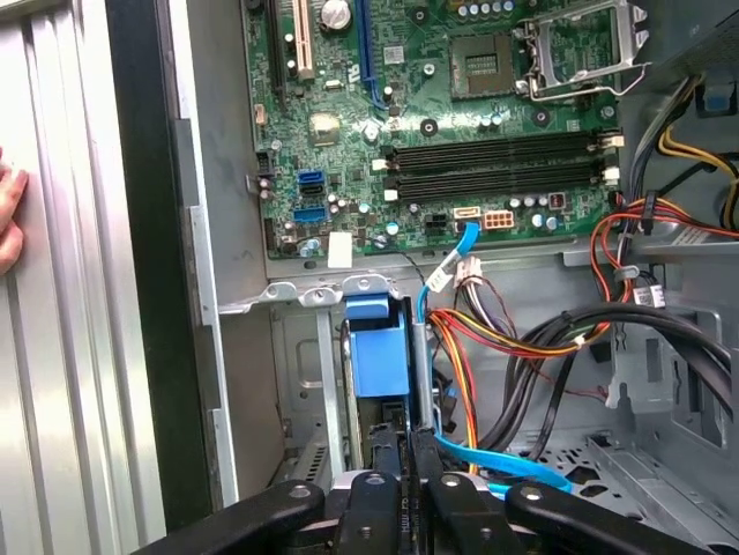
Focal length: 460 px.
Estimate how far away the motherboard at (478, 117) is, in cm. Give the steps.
Actual size ≈ 24.6 cm
Opposite edges: (254, 130), (616, 110)
Apparent size = √((616 − 254)² + (130 − 110)²) = 363 px
Distance from the camera = focal length × actual size / apparent size = 460 × 24.6 / 363 = 31.2 cm
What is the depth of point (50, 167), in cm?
34.7
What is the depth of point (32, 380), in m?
0.353
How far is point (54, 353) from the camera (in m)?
0.351
